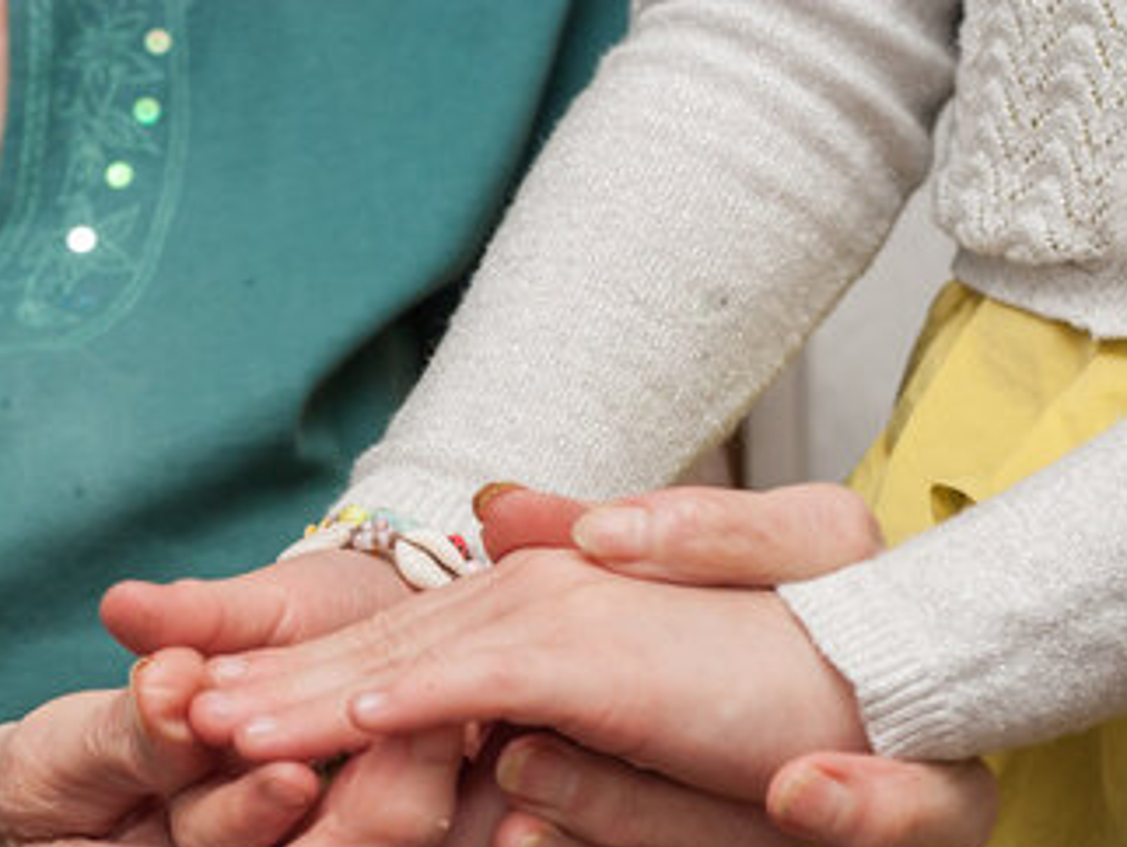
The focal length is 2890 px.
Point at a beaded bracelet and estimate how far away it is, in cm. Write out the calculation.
Location: (393, 544)
Endpoints: (306, 530), (474, 561)
Size in the image = √((474 − 306)² + (561 − 530)²) = 171 px
True size ≈ 4.6 cm
Depth = focal length × true size ÷ size in the image = 2890 × 4.6 ÷ 171 = 77.7 cm
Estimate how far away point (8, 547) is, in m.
0.912
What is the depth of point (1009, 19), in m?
0.748
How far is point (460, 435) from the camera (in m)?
0.814
